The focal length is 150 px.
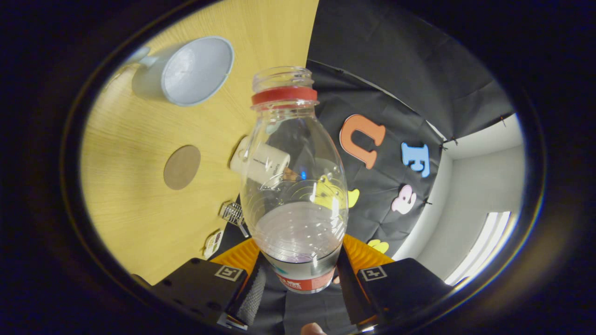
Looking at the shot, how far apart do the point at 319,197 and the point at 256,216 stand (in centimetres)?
4.0

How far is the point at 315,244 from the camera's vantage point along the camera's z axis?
3.34 inches

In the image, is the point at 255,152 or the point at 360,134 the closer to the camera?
the point at 255,152

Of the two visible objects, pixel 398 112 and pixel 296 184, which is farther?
pixel 398 112

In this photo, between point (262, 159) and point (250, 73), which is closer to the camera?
point (262, 159)

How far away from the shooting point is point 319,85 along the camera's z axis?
0.844m

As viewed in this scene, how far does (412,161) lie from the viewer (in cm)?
101.4

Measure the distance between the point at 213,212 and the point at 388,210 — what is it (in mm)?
1085

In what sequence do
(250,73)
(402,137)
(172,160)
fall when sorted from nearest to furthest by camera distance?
(172,160) < (250,73) < (402,137)

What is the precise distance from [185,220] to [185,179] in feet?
0.481

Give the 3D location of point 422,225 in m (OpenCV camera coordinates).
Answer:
(1.216, 0.607, 1.100)

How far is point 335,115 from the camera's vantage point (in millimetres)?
852

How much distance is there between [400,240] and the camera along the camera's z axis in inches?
40.09

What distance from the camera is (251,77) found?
32.7 centimetres

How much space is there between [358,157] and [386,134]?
33.0 cm

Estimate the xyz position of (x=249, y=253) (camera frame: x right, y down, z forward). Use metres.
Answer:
(-0.042, 0.074, 0.101)

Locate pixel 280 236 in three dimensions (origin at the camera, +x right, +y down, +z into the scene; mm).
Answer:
(-13, 43, 83)

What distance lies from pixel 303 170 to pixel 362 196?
36.88 inches

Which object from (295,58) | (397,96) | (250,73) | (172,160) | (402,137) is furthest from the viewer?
(402,137)

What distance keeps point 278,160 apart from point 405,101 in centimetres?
126.9

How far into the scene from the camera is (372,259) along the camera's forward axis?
8.6 cm

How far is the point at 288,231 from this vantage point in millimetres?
82

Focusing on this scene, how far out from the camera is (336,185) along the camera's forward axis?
8.4cm
